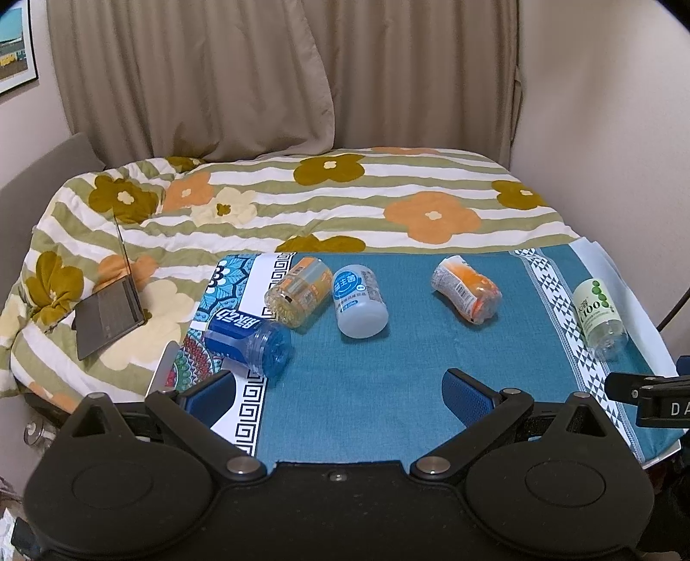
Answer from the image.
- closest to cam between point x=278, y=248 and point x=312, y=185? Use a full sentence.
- Weighing point x=278, y=248 against point x=312, y=185 for camera distance, the nearer is point x=278, y=248.
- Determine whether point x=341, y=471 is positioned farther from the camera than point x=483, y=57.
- No.
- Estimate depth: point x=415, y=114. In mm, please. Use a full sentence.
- In this image, the depth of point x=415, y=114 is roughly 1301 mm.
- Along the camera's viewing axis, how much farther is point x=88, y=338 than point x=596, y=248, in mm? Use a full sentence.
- Subtracting the depth of point x=596, y=248 from that of point x=88, y=338 gives 174 mm.
